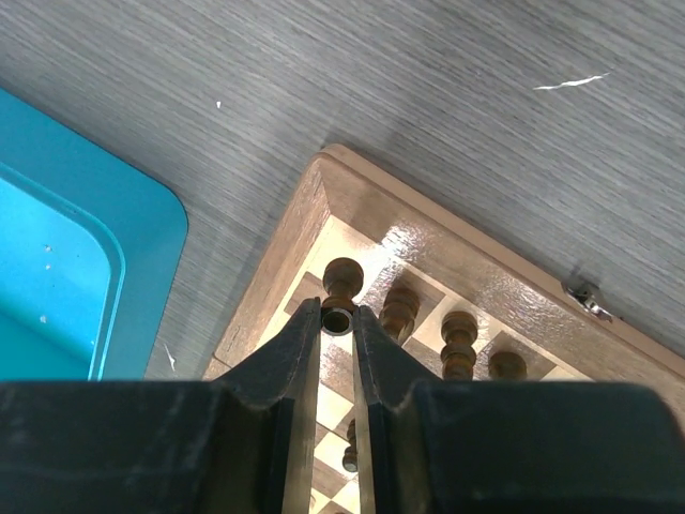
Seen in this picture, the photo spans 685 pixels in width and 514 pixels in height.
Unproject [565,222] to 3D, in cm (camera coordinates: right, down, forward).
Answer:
(10.0, -1.5, 18.8)

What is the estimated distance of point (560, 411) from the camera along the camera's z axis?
3.3 centimetres

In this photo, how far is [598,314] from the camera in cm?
18.7

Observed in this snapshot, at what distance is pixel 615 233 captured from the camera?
7.24 inches

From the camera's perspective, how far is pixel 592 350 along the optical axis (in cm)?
18.4

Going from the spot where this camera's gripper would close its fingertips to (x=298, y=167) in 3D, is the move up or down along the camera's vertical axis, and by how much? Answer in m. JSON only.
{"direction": "up", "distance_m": 0.063}

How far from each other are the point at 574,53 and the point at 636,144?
0.045m

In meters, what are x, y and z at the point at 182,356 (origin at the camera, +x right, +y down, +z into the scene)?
(-0.115, 0.071, 0.297)

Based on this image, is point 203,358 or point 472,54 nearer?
point 472,54

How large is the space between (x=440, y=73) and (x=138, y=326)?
0.223 m

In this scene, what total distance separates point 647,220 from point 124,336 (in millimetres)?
277

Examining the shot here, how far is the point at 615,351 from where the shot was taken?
0.595 feet

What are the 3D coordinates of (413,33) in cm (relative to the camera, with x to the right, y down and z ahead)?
(2.9, -9.2, 17.3)

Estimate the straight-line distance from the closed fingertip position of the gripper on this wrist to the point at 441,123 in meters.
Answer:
0.096

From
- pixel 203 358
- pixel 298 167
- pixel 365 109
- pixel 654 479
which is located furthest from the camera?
pixel 203 358

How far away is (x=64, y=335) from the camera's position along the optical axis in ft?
1.056

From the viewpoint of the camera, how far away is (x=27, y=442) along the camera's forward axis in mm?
31

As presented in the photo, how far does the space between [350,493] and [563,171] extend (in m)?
0.230

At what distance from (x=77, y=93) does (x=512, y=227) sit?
240 millimetres

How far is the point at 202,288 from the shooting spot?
0.264m

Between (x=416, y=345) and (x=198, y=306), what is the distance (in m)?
0.146

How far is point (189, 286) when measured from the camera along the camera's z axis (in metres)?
0.267

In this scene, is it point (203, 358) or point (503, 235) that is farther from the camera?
point (203, 358)

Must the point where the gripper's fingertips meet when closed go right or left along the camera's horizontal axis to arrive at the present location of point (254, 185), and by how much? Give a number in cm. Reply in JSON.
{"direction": "left", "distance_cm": 4.5}

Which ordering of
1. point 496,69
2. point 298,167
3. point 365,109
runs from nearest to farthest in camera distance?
point 496,69 → point 365,109 → point 298,167

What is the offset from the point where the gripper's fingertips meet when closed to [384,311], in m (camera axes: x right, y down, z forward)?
(0.021, 0.006, 0.037)

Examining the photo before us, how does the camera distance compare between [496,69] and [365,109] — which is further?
[365,109]
